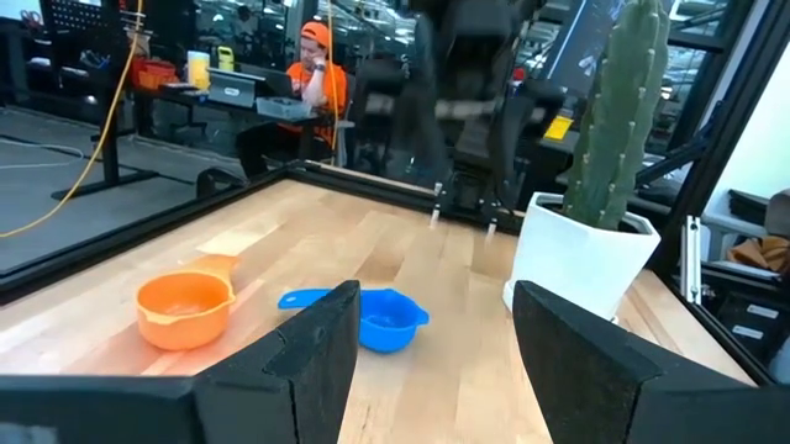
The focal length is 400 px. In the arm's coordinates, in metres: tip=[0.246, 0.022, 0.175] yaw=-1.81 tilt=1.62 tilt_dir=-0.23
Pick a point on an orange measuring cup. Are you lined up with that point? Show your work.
Orange measuring cup: pixel (188, 297)
Where the gripper would land if it went straight down: below the picture
Offset right in the picture ≈ -0.169 m
Offset up in the picture ≈ 0.222 m
Picture right, in the arm's axes = (cos(yaw), sin(yaw)) = (cos(-1.81), sin(-1.81)) = (-0.237, -0.972)
Picture up, in the arm's axes = (-sin(yaw), cos(yaw)) = (0.972, -0.237)
Move = offset right × picture right + offset up × picture up = -0.169 × (-0.237, -0.972) + 0.222 × (0.972, -0.237) = (0.256, 0.112) m
Goal = tip + move = (0.246, 0.022) + (0.256, 0.112) = (0.502, 0.134) m
Distance to move = √(0.256² + 0.112²) = 0.279 m
Lined up (within 0.02 m)? 0.279 ≥ 0.02, so no
